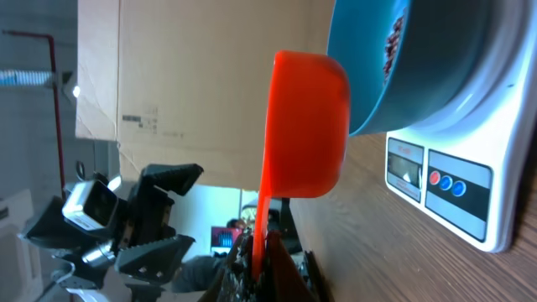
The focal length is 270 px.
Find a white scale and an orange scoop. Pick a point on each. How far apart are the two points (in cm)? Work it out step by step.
White scale: pixel (456, 155), depth ≈ 21.0 cm
Orange scoop: pixel (306, 128), depth ≈ 9.4 cm
Gap in the image plane ≈ 13.4 cm
Depth gap = 21.0 - 9.4 = 11.6 cm
Straight-line distance = sqrt(gap in the image plane^2 + depth gap^2) = sqrt(13.4^2 + 11.6^2) = 17.7 cm
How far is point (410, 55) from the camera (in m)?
0.152
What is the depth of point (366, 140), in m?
0.427
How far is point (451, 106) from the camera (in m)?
0.193
